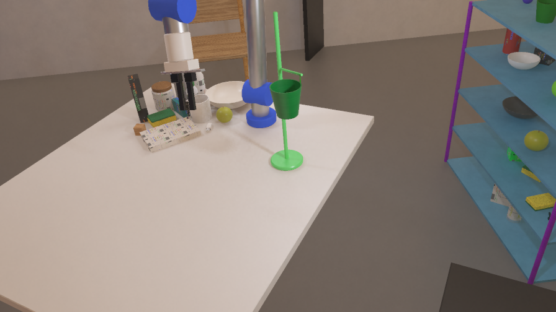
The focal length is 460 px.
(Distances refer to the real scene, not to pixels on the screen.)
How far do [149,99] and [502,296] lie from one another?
1.480 metres

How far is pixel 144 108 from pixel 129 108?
17.6 cm

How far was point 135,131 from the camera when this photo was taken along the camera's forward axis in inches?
65.96

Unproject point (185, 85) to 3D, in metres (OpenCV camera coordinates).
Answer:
(-0.378, -0.287, 1.862)

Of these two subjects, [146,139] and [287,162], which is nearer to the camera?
[287,162]

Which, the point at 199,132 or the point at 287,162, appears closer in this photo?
the point at 287,162

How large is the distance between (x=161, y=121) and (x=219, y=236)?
0.680 meters

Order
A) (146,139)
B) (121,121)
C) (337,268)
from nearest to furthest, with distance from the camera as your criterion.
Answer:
1. (146,139)
2. (121,121)
3. (337,268)

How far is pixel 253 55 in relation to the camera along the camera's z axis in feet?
5.059

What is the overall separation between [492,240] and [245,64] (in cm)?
172.0

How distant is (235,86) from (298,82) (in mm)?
706

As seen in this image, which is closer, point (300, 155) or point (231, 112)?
point (300, 155)

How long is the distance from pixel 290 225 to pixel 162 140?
0.625 m

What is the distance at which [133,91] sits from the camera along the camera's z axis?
66.38 inches

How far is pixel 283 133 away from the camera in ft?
4.612

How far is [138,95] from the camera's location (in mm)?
1699

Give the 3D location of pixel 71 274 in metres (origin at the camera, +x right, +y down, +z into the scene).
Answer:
(-0.514, 0.296, 1.139)

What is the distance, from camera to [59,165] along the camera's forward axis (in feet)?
5.103

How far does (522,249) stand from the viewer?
76.50 inches

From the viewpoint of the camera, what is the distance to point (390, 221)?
7.093ft

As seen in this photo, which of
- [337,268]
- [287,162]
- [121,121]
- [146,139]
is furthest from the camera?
[337,268]

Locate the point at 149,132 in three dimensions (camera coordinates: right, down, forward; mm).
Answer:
(-467, -87, 1659)

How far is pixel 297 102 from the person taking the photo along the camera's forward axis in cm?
121.9
